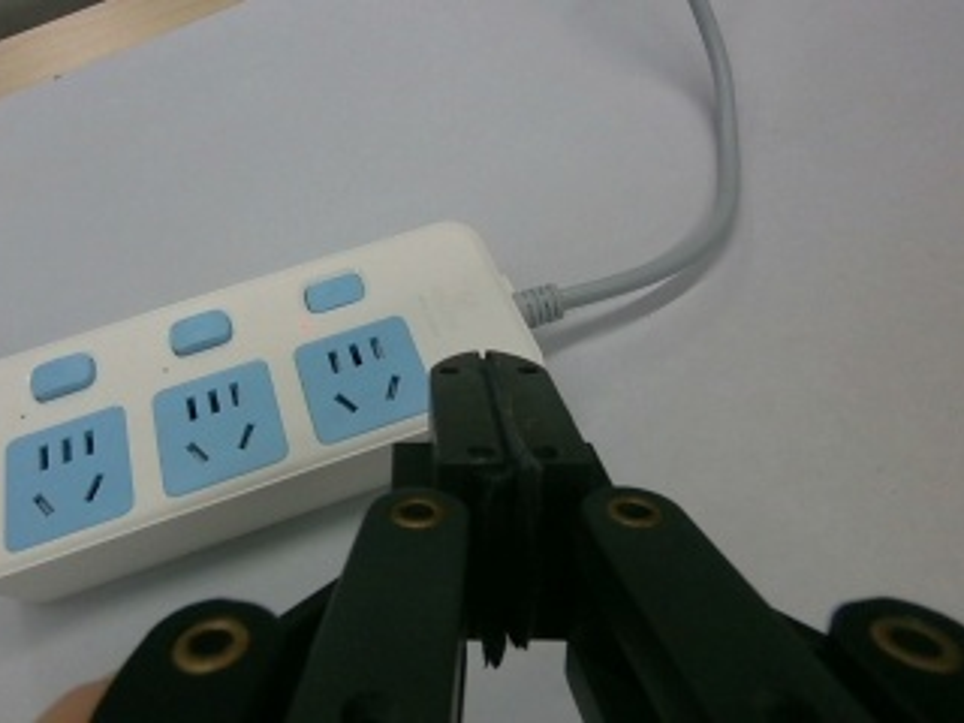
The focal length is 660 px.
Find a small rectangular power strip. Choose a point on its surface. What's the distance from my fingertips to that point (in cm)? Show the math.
Where the fingertips would meet: pixel (486, 405), depth ≈ 11.4 cm
Small rectangular power strip: pixel (161, 432), depth ≈ 18.1 cm
Ahead = object depth - fingertip depth = 18.1 - 11.4 = 6.7 cm
Right of the fingertips ≈ -8.5 cm
Down from the fingertips ≈ 1.2 cm
Distance = sqrt(ahead^2 + right^2 + down^2) = sqrt(6.7^2 + (-8.5)^2 + 1.2^2) = 10.9 cm
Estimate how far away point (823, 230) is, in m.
0.246
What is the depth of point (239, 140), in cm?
29.3
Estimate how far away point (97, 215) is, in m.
0.273
